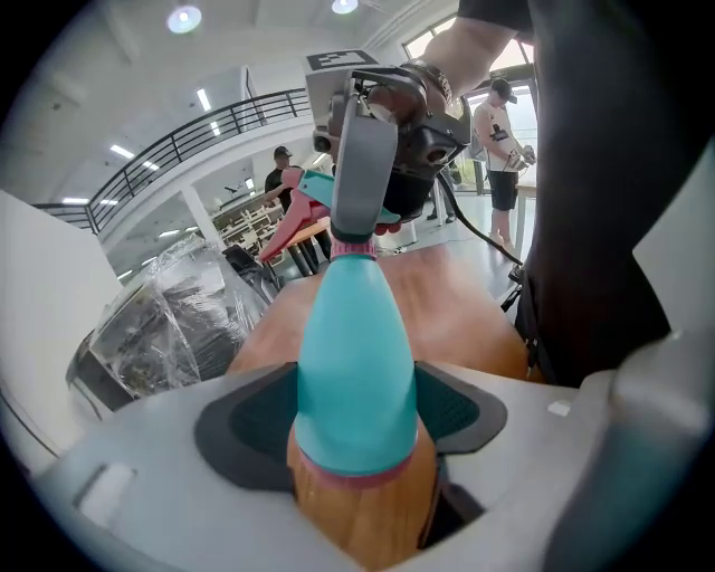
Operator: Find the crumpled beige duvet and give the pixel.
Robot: not in frame
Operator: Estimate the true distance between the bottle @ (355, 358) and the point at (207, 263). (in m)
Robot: 0.671 m
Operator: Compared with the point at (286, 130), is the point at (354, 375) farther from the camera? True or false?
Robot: false
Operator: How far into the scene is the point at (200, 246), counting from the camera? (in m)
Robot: 0.491 m
